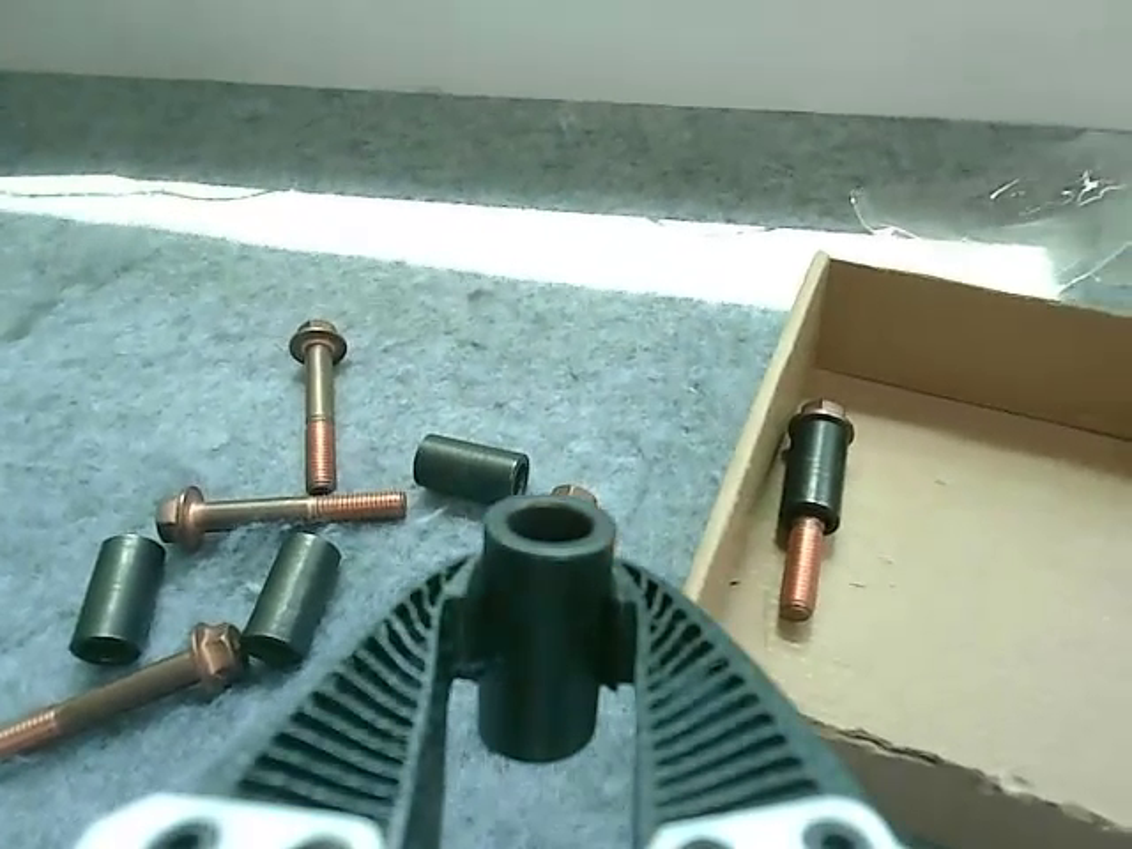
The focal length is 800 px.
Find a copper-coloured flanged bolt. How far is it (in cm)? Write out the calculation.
Pixel: (209, 664)
Endpoints: (30, 751), (237, 643)
Size in the image = √((237 - 30)² + (751 - 643)²) = 233 px
Physical size ≈ 6.1 cm
Distance from the camera = focal length · physical size / size in the image = 800 · 6.1 / 233 = 20.9 cm
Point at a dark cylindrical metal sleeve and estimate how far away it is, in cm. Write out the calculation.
Pixel: (119, 602)
Endpoints: (101, 664), (139, 537)
Size in the image = √((139 - 101)² + (664 - 537)²) = 133 px
Physical size ≈ 3.7 cm
Distance from the camera = focal length · physical size / size in the image = 800 · 3.7 / 133 = 22.3 cm
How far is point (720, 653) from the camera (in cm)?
10.1
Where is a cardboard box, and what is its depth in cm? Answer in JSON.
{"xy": [961, 662], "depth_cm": 21.9}
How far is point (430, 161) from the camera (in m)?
0.413
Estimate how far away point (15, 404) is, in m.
0.304
